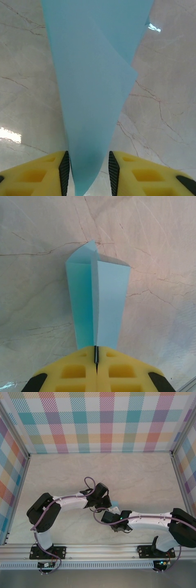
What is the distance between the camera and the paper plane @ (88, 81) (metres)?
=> 0.115
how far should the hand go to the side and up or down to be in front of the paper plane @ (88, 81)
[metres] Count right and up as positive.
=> [0.000, 0.032]
